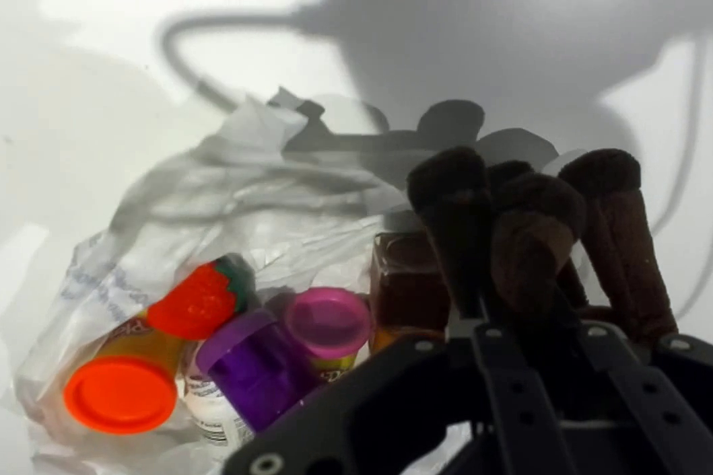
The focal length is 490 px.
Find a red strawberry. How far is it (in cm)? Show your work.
Pixel: (199, 301)
Edges: (185, 279), (222, 324)
Apparent size = sqrt((222 - 185)^2 + (324 - 279)^2) = 58 px
True size: about 3.1 cm
Distance = focal length * true size / apparent size = 490 * 3.1 / 58 = 26.2 cm
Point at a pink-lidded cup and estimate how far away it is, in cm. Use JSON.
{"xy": [327, 323], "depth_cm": 28.6}
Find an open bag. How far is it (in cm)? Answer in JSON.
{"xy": [245, 175], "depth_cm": 23.4}
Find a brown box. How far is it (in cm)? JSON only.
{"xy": [405, 282], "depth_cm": 26.8}
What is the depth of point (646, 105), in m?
0.290
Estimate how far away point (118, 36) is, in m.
0.222
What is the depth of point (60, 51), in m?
0.221
